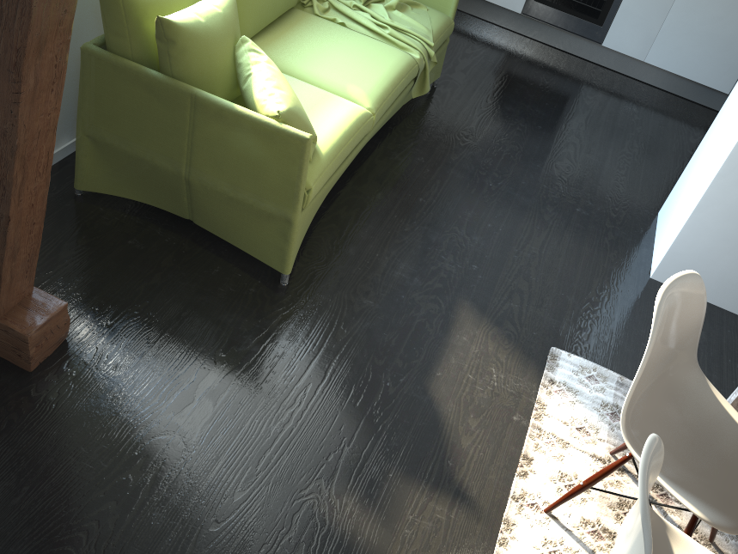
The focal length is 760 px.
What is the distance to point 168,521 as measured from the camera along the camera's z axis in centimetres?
199

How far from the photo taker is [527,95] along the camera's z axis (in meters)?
4.60

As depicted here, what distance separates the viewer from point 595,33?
513 cm

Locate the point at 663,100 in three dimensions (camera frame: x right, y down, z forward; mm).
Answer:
(1964, -1174, 5074)

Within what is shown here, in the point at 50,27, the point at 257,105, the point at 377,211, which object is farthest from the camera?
the point at 377,211

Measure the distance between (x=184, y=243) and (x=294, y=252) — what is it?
17.2 inches

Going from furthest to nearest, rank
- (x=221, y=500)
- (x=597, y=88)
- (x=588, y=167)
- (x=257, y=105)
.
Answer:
(x=597, y=88) → (x=588, y=167) → (x=257, y=105) → (x=221, y=500)

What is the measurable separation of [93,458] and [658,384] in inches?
62.9

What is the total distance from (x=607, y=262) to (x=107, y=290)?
2.14 meters

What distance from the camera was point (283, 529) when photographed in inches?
80.8

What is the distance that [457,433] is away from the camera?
2455 mm

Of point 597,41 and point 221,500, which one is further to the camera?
point 597,41

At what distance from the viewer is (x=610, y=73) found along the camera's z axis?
17.1ft

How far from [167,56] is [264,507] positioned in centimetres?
145

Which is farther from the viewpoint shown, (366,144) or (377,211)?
(366,144)

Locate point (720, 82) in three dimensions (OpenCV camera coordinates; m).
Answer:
(2.31, -1.28, 5.01)

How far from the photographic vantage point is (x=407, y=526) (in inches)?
84.7

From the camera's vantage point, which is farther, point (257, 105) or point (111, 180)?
point (111, 180)

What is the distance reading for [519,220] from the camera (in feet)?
11.5

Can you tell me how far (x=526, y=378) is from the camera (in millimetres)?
2729

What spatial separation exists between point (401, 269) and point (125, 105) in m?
1.18

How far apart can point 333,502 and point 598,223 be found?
2131 mm

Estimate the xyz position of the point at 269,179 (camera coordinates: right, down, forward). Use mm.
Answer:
(-335, -326, 2567)
